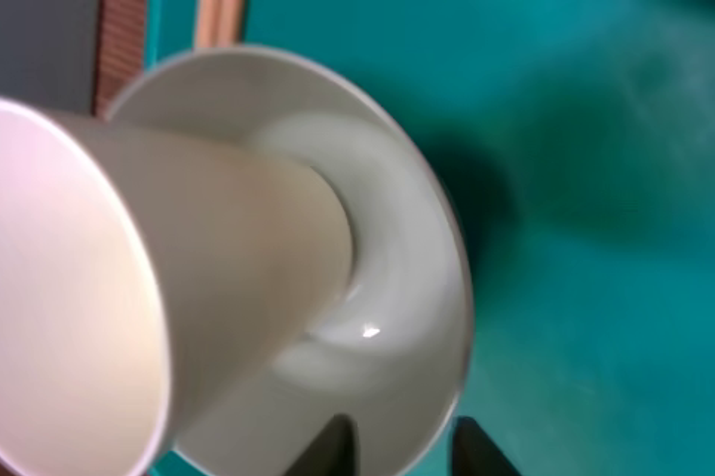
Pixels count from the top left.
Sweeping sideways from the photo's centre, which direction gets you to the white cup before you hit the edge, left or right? left
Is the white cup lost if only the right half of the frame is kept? yes
